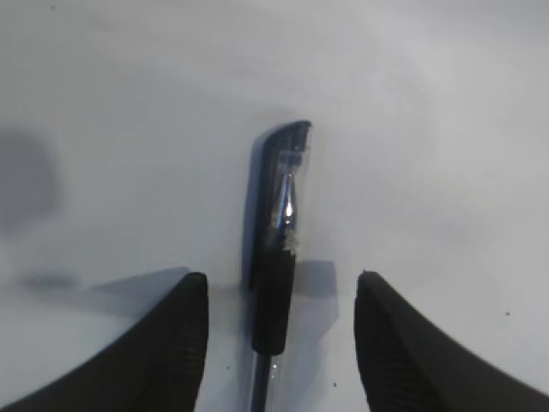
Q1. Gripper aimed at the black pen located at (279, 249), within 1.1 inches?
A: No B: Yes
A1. B

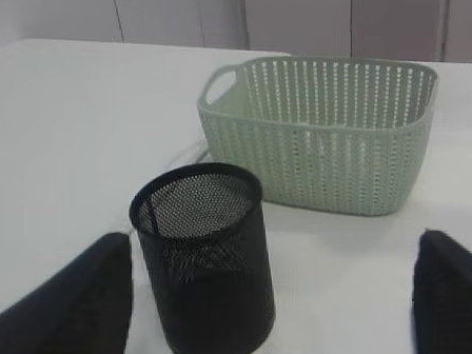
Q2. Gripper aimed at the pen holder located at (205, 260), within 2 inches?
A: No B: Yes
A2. A

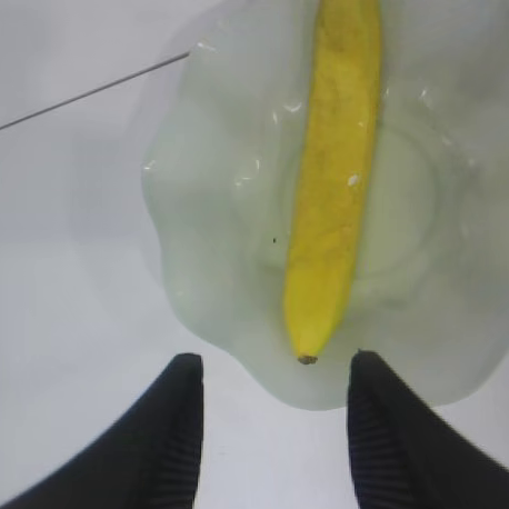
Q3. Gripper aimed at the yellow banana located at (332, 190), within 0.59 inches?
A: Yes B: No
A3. B

